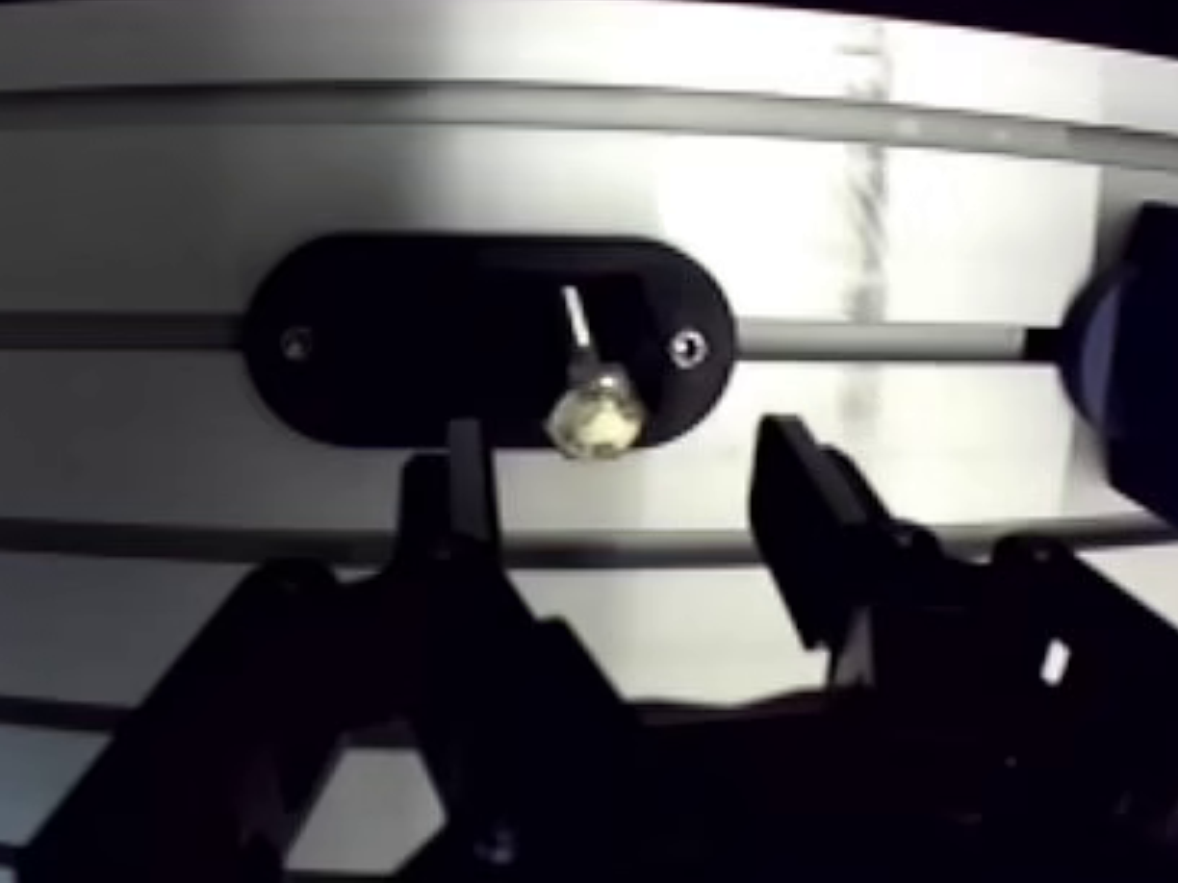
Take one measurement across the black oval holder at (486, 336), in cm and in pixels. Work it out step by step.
Real size ≈ 10.5 cm
Edges: (235, 340), (734, 340)
Apparent size = 734 - 235 = 499 px
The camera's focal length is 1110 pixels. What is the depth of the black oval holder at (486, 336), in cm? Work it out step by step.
Depth = focal length × real size / apparent size = 1110 × 10.5 / 499 = 23.4 cm
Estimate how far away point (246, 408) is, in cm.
24.2
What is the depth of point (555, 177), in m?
0.23
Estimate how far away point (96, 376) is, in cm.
24.1
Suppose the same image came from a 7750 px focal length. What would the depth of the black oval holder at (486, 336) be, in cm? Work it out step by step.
Depth = focal length × real size / apparent size = 7750 × 10.5 / 499 = 163.1 cm
